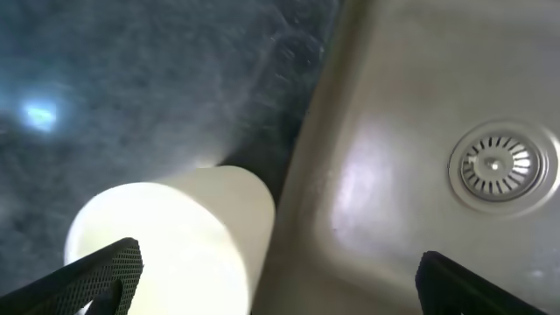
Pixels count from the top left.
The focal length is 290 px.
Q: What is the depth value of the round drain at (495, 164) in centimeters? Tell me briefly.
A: Its depth is about 15.9 centimetres.
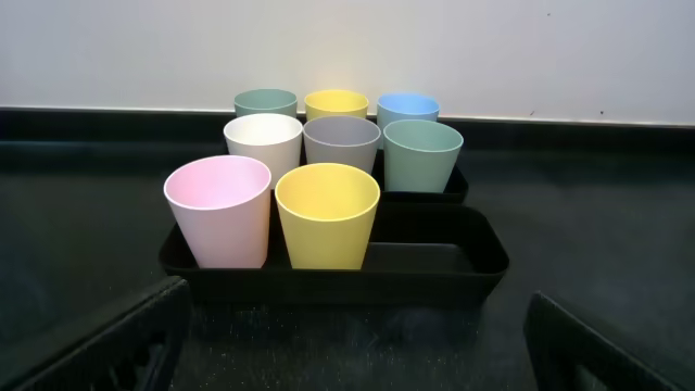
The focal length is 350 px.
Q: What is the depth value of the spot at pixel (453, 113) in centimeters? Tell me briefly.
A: Its depth is about 50.6 centimetres.
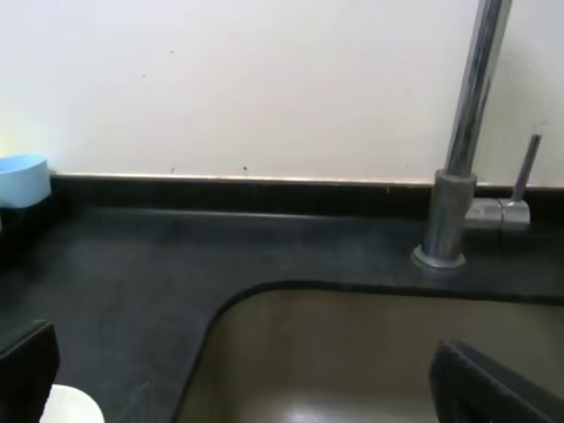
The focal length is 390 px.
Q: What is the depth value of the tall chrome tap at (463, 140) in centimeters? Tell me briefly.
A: Its depth is about 37.7 centimetres.
